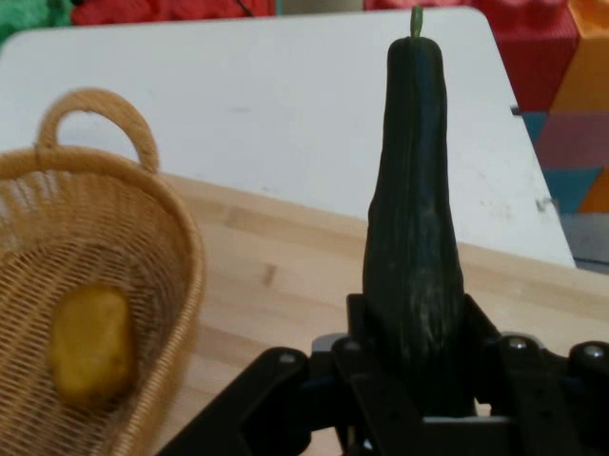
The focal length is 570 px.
### What is the length of the yellow potato at (88, 348) at its widest or tallest, whichever is longer?
3.4 inches.

### Which object lies further away from the lens, the yellow potato at (88, 348) or the board at (284, 285)?
The board.

